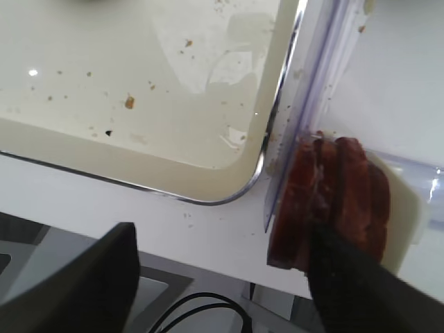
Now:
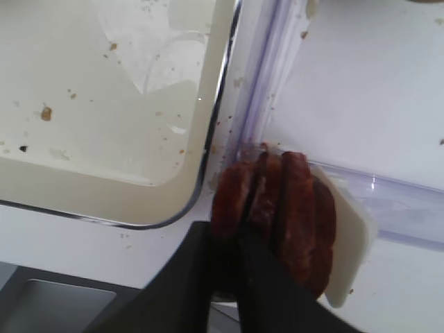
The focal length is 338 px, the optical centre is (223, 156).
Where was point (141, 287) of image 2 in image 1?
[199, 267]
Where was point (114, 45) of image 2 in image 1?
[190, 42]
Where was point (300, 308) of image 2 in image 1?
on the gripper
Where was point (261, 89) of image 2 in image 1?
[319, 80]
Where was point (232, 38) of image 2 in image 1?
[295, 31]
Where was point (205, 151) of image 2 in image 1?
[266, 134]
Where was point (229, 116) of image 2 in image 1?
[288, 106]
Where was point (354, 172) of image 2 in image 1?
[409, 162]
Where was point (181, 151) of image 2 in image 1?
[242, 138]
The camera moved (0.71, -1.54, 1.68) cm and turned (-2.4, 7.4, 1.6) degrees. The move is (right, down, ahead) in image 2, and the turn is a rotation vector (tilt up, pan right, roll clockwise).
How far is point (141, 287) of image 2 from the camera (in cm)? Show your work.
In image 1: (199, 267)
Lens distortion: small
With the camera's turn undone = (199, 267) rotated by (2.4, -7.4, -1.6) degrees = (158, 254)
Disparity in y = 254 − 287 = -33 px
Pixels from centre = 254 − 156 = 98 px
Depth = (focal length × move down − pixels from centre × move ahead) ÷ disparity = (338 × (-1.54) − 98 × 1.68) ÷ (-33) = (-520.52 − 164.64) ÷ (-33) = -685.16 ÷ (-33) = 20.8 cm
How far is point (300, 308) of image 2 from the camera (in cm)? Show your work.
In image 1: it moves with the camera, so can't triangulate
Depth ≈ 7.0 cm
